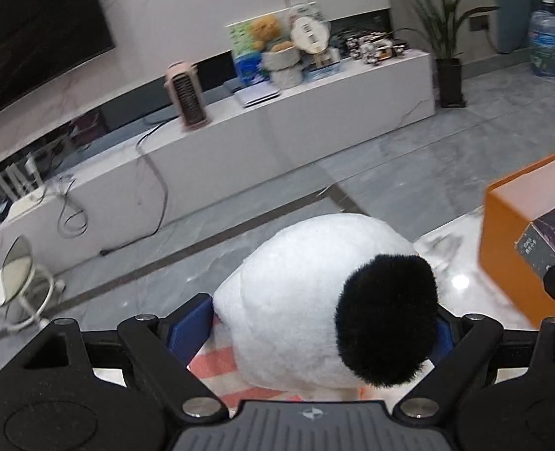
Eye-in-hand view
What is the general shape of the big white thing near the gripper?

Rounded and bulging

Need the closer of the grey tiled floor seen at column 509, row 117 and the orange container seen at column 509, row 226 to the camera.

the orange container

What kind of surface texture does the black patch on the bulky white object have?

Fuzzy and fluffy

Could you estimate how far the low TV bench seen at column 310, row 117 is from the camera? A rough figure will do. Write numbers in words.

five feet

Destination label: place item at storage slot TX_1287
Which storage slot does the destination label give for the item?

The label gives storage slot TX_1287.

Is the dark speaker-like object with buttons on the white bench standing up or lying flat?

It is standing upright, leaning slightly.

